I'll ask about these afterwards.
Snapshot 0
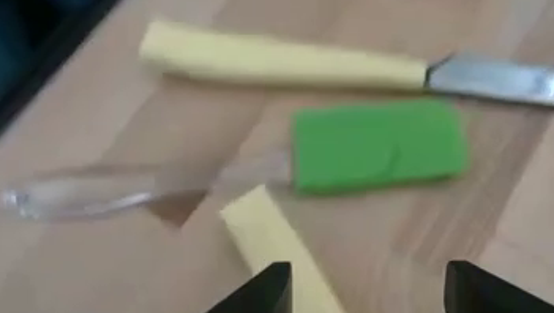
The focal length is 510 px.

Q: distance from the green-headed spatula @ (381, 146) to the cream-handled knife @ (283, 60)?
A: A string stretched from the green-headed spatula @ (381, 146) to the cream-handled knife @ (283, 60) would measure 5.1 centimeters.
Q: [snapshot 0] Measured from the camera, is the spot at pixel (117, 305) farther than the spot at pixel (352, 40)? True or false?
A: false
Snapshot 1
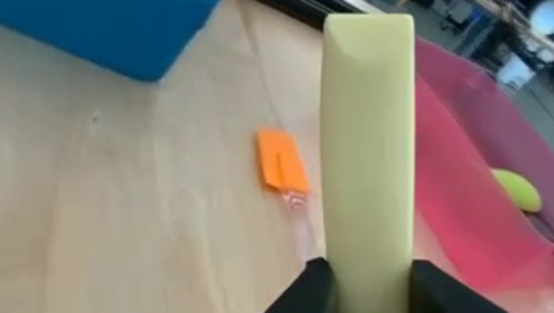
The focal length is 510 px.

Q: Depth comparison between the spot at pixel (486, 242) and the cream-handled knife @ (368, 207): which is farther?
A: For the spot at pixel (486, 242) versus the cream-handled knife @ (368, 207), the deeper object is the spot at pixel (486, 242).
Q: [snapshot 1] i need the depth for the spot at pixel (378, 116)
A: As far as I can tell, the spot at pixel (378, 116) is 9.8 centimeters from the camera.
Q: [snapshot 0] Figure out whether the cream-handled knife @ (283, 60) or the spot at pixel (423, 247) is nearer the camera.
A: For the spot at pixel (423, 247) versus the cream-handled knife @ (283, 60), closer to the camera is the spot at pixel (423, 247).
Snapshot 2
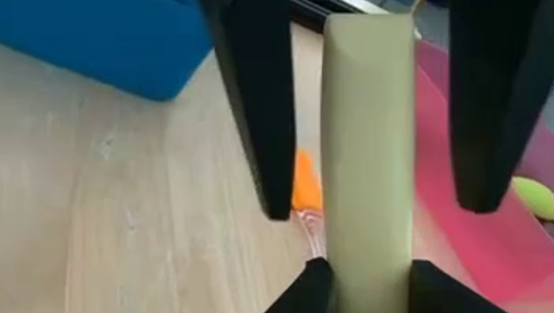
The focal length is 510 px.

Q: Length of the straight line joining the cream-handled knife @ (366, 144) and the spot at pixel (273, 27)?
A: As the crow flies, the cream-handled knife @ (366, 144) to the spot at pixel (273, 27) is 2.9 centimeters.
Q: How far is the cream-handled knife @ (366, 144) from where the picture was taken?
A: Relative to the camera, the cream-handled knife @ (366, 144) sits at a depth of 9.9 centimeters.
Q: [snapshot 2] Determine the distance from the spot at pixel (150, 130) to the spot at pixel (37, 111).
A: The segment joining the spot at pixel (150, 130) and the spot at pixel (37, 111) has a length of 5.9 centimeters.
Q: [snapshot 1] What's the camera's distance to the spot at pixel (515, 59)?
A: The distance from the camera to the spot at pixel (515, 59) is 372.8 centimeters.
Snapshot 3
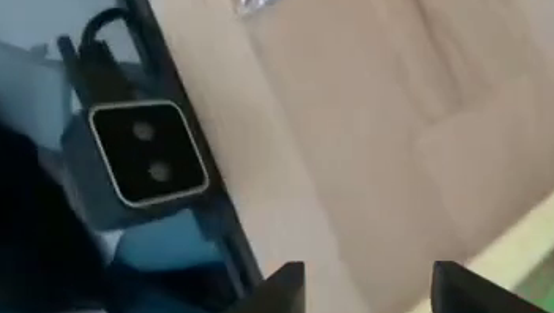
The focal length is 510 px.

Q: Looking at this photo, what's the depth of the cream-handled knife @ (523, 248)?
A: The camera is separated from the cream-handled knife @ (523, 248) by 14.7 centimeters.
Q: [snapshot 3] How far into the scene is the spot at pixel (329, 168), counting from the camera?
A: The range from the camera to the spot at pixel (329, 168) is 19.5 centimeters.
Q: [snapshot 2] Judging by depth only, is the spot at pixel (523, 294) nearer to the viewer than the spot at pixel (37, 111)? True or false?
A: false
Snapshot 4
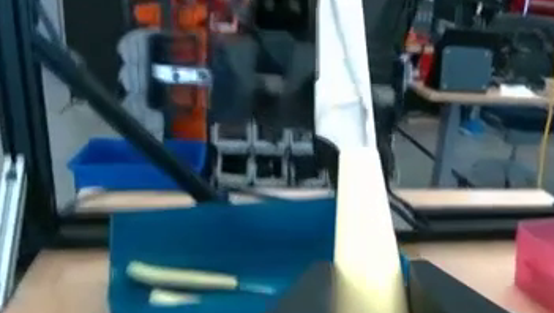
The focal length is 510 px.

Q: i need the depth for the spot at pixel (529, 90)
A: The camera sees the spot at pixel (529, 90) at a depth of 237.2 centimeters.
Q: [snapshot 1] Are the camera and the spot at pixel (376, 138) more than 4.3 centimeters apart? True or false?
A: true
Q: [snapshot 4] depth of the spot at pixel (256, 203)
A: From the lens, the spot at pixel (256, 203) is about 57.6 centimeters away.
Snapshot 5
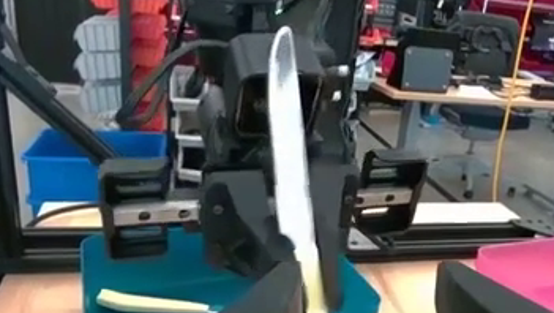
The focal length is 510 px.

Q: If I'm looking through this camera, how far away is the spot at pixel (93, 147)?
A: The spot at pixel (93, 147) sits 54.7 centimeters from the camera.
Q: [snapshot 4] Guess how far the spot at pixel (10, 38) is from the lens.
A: The spot at pixel (10, 38) appears at a camera distance of 52.7 centimeters.
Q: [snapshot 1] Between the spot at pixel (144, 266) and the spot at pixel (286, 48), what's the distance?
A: Taking depth into account, the spot at pixel (144, 266) and the spot at pixel (286, 48) are 30.4 centimeters apart.
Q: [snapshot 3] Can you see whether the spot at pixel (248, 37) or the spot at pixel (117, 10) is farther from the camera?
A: Of the two, the spot at pixel (248, 37) and the spot at pixel (117, 10), the farther is the spot at pixel (117, 10).
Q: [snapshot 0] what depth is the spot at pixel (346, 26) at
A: The spot at pixel (346, 26) lies at roughly 21.3 centimeters from the camera.
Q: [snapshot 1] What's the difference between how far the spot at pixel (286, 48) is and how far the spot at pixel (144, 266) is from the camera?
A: How much farther the spot at pixel (286, 48) is than the spot at pixel (144, 266) from the camera: 25.8 centimeters.
